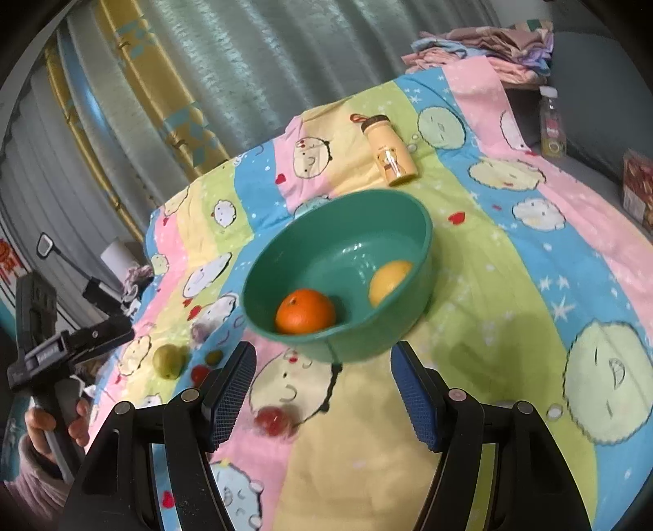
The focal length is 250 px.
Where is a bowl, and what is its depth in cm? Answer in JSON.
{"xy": [332, 249], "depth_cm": 34.0}
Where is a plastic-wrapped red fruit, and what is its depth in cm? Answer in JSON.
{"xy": [273, 421], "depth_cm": 18.6}
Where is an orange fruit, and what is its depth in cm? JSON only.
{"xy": [307, 310], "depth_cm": 24.0}
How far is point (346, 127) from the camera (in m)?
0.48
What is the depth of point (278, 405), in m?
0.22
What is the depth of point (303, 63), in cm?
70.0
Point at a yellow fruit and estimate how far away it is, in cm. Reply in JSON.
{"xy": [388, 277], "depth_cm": 20.6}
